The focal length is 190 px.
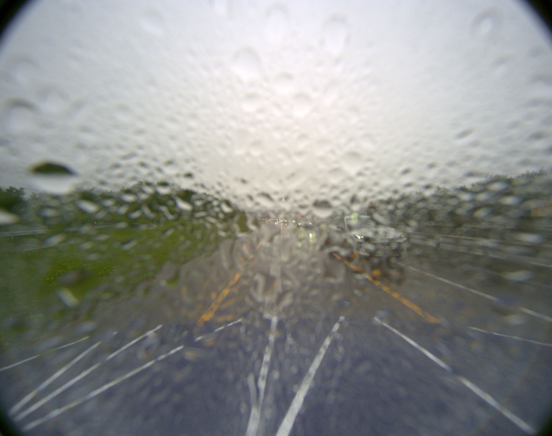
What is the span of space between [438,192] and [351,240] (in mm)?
53263

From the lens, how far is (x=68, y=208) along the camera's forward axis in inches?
1001

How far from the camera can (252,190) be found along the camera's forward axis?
106ft

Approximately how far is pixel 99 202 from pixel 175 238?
74.2 metres

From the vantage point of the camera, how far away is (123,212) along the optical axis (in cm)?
5907

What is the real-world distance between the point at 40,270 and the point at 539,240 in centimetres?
2158

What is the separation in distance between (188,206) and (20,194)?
5047cm

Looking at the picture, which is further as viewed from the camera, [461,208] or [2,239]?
[461,208]

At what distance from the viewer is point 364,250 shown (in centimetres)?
696

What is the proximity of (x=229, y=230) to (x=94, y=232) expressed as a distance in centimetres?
1628

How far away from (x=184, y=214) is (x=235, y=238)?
183 ft

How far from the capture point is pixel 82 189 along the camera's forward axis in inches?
2407

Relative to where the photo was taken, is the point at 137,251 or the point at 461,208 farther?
the point at 461,208

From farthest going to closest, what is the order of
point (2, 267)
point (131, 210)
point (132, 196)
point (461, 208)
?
point (132, 196) → point (131, 210) → point (461, 208) → point (2, 267)

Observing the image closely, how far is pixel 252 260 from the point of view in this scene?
785 centimetres

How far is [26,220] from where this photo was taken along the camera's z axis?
1956 cm

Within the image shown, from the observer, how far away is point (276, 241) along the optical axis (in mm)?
13815

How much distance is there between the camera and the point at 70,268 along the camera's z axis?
7101mm

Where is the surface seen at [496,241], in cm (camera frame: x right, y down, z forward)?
(1279, 124, 1130)

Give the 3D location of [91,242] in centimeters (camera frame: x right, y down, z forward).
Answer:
(-1234, 145, 1286)

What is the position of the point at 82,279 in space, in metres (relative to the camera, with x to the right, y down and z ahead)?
(-6.04, 1.84, 6.00)

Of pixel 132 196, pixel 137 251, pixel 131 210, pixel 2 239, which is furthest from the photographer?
pixel 132 196

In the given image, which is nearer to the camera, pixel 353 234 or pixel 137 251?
pixel 353 234
